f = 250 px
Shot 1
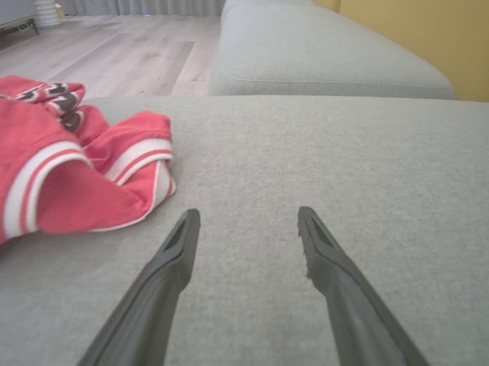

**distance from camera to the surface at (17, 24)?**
About 79.6 inches.

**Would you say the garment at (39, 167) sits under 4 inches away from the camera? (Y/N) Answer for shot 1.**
N

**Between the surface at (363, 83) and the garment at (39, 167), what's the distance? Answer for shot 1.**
That's roughly 22.1 inches.

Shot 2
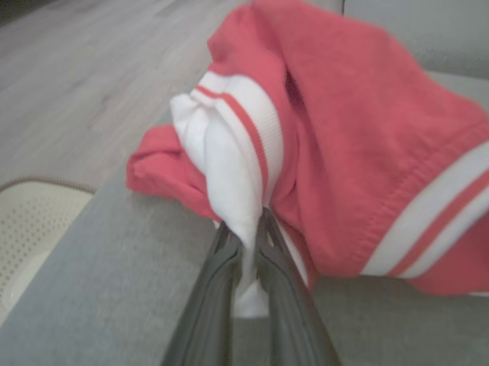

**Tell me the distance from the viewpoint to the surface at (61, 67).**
Roughly 39.7 inches.

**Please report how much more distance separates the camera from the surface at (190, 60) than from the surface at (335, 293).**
That's about 36.8 inches.

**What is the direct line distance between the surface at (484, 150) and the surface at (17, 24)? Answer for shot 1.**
Straight line: 120.3 inches.

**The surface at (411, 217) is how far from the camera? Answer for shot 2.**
Maybe 3.1 inches.

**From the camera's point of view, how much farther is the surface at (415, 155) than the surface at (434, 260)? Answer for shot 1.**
Approximately 3.1 inches.

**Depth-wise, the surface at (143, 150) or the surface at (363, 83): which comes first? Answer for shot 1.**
The surface at (143, 150) is closer to the camera.

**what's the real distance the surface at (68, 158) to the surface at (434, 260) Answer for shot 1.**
Roughly 8.9 inches in a straight line.

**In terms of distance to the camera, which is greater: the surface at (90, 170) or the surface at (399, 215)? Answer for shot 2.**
It would be the surface at (90, 170).

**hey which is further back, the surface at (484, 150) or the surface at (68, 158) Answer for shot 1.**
Probably the surface at (484, 150).

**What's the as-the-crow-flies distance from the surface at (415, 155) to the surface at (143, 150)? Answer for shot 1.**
I'd say 9.3 inches.

